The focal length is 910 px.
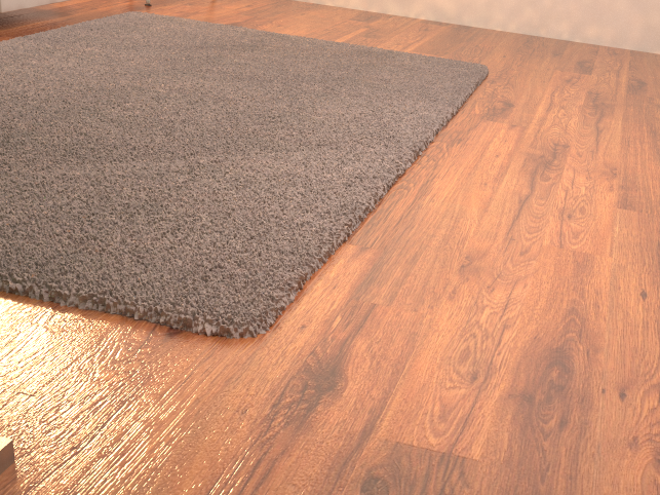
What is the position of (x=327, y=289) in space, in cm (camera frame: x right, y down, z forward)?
(0, 6, 136)

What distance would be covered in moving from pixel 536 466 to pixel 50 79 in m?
1.76

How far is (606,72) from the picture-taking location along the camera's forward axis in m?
3.21

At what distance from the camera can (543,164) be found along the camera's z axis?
207 cm

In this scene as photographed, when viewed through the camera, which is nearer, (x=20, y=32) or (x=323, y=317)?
(x=323, y=317)

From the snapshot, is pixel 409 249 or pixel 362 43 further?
pixel 362 43

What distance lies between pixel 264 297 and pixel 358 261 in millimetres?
245

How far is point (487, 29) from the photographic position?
12.7 feet

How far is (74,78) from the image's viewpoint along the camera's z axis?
92.6 inches

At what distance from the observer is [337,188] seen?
5.68 feet

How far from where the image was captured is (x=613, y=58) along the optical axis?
3.51m

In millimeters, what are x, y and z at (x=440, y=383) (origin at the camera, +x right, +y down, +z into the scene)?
(140, 171, 1128)

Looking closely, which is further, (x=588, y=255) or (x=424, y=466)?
(x=588, y=255)

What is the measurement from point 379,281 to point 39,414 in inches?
22.5

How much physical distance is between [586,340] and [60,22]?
94.7 inches

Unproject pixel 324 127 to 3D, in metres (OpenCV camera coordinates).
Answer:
(-0.01, -0.27, 2.13)

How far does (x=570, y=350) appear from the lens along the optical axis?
1235mm

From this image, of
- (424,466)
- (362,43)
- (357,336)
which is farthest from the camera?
(362,43)

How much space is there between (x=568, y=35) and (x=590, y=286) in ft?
8.47

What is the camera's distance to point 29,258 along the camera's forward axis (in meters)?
1.34

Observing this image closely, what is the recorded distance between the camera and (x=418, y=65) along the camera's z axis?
115 inches

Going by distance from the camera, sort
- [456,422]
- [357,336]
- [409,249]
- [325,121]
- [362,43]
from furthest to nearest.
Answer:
[362,43]
[325,121]
[409,249]
[357,336]
[456,422]

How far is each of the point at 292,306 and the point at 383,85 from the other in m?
1.43
